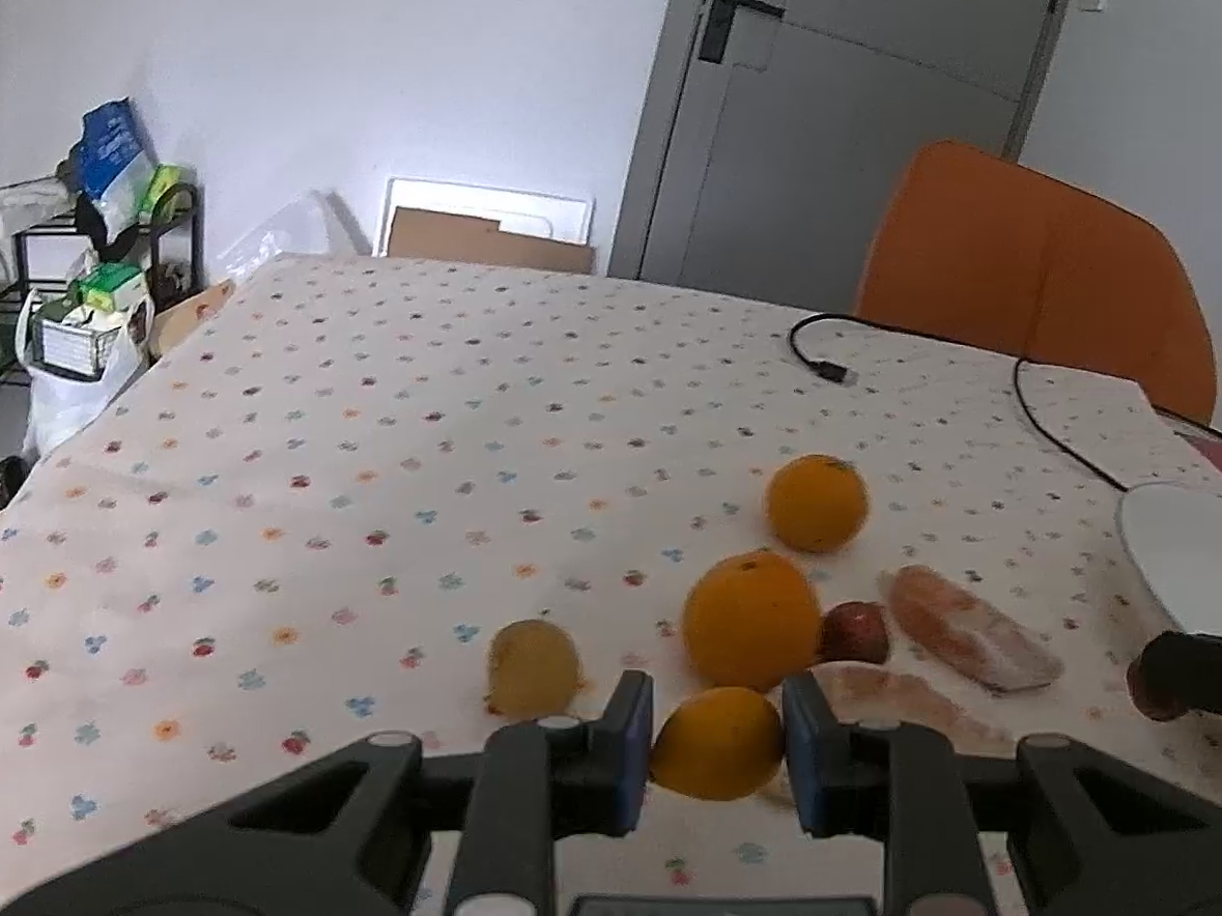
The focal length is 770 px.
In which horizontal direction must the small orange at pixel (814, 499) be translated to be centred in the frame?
left

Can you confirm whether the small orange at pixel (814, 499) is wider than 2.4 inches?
no

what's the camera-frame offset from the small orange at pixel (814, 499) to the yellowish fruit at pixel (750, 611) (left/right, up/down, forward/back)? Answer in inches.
1 to the left, 1 down, 3 back

